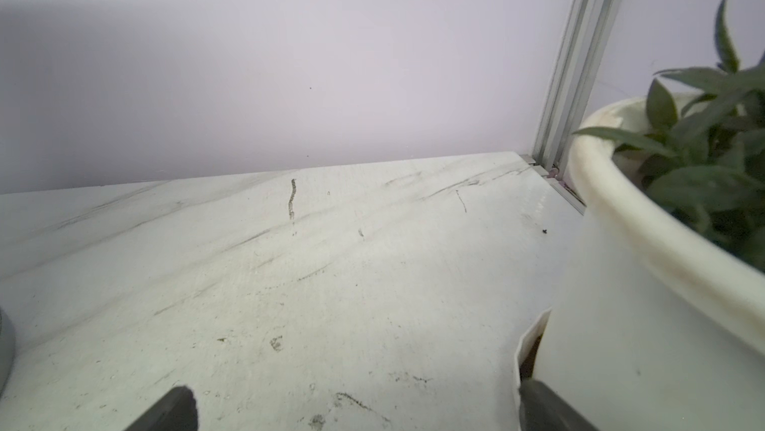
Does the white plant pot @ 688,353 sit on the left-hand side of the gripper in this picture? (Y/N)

N

